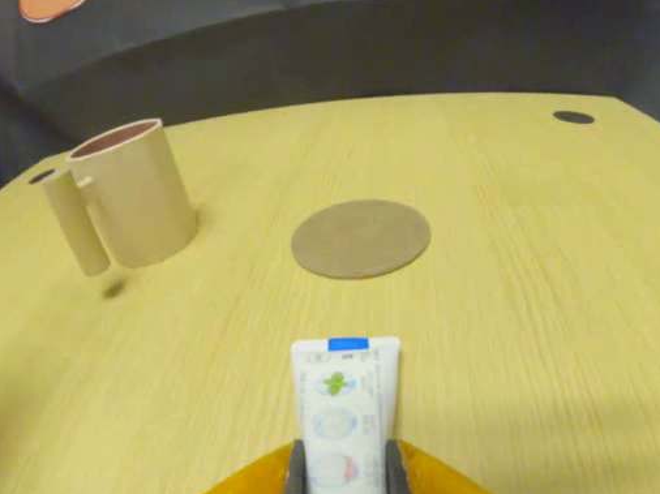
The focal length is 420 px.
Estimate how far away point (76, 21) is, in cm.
47.5
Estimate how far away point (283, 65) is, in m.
0.528
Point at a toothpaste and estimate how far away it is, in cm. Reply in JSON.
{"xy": [343, 366], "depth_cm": 16.4}
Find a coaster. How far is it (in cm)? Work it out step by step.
Location: (360, 236)
Edges: (292, 239), (429, 239)
Span in pixels = 429 − 292 = 137 px
Real span ≈ 8.7 cm
Distance from the camera = focal length × real span ÷ span in pixels = 420 × 8.7 ÷ 137 = 26.7 cm
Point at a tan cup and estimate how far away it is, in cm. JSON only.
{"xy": [118, 197], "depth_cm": 23.5}
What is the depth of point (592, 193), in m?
0.279
